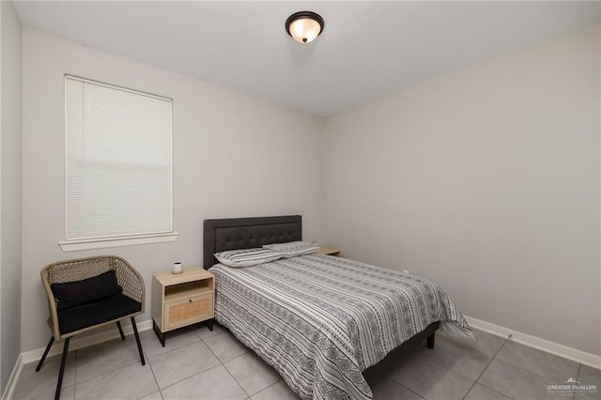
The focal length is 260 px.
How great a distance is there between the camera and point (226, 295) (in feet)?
8.32

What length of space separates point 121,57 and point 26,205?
158 cm

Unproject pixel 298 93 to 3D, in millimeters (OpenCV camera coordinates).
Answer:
(-31, -1423, 3410)

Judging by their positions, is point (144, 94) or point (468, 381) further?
point (144, 94)

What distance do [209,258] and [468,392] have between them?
104 inches

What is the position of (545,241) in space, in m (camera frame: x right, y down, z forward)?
(2.21, 0.38, 2.31)

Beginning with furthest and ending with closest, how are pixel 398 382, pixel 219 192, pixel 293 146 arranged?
1. pixel 293 146
2. pixel 219 192
3. pixel 398 382

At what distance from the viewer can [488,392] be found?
181 centimetres

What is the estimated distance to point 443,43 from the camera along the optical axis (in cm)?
235

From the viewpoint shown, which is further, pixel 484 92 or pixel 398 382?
pixel 484 92

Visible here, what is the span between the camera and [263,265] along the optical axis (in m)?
2.85

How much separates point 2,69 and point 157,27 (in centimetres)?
105

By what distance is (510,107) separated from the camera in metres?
2.49

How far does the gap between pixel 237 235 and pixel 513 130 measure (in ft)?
10.4

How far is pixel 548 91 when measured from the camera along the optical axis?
7.53ft

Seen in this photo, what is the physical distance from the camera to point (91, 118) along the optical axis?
238 cm

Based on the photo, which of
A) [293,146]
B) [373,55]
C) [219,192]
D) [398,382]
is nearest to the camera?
[398,382]

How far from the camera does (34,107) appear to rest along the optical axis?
83.4 inches

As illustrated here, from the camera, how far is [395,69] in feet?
9.25

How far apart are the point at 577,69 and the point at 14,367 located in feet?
16.5

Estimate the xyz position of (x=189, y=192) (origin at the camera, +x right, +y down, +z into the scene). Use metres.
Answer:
(-1.28, -0.09, 2.93)

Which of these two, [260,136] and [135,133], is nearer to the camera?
[135,133]

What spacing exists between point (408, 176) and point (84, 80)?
141 inches
